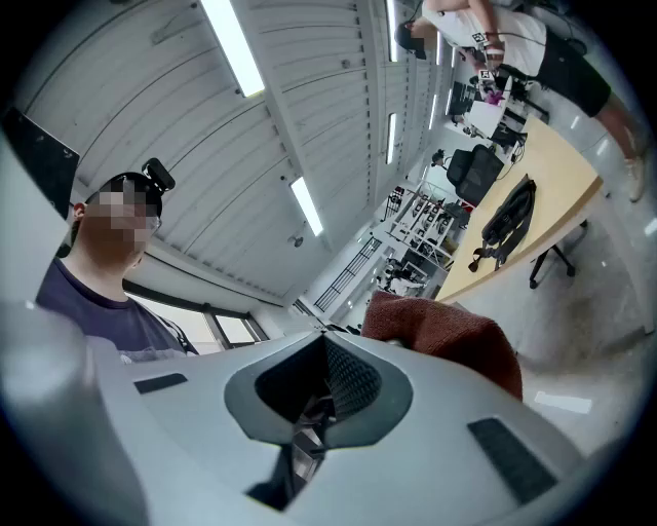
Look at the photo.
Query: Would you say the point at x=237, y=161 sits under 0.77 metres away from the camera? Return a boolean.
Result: false
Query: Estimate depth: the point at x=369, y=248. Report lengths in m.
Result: 4.47
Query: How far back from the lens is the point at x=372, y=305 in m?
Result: 0.14
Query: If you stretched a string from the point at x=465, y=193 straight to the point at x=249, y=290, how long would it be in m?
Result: 3.27
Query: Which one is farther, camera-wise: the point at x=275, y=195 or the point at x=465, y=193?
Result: point at x=275, y=195
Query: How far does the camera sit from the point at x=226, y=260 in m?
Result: 2.03
